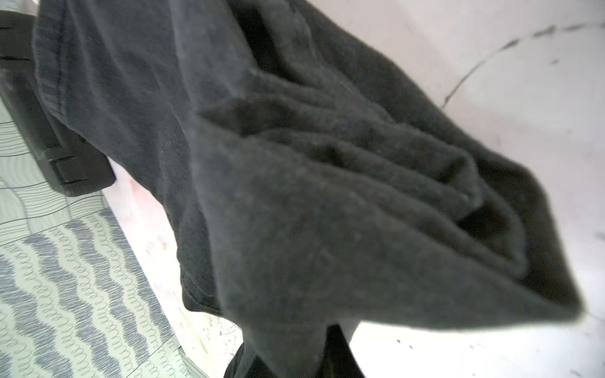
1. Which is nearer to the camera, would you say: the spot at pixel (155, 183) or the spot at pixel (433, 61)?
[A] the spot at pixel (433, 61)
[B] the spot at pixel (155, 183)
[A] the spot at pixel (433, 61)
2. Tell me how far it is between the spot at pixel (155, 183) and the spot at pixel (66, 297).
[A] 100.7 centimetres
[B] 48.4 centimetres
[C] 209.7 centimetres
[B] 48.4 centimetres
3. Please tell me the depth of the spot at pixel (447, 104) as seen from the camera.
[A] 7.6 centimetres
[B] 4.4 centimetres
[A] 7.6 centimetres
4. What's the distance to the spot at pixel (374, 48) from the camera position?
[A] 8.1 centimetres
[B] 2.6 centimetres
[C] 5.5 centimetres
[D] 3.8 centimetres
[A] 8.1 centimetres
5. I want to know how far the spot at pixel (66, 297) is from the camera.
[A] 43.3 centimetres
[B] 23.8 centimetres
[A] 43.3 centimetres
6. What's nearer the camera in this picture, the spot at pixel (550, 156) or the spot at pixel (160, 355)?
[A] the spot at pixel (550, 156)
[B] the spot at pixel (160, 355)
[A] the spot at pixel (550, 156)
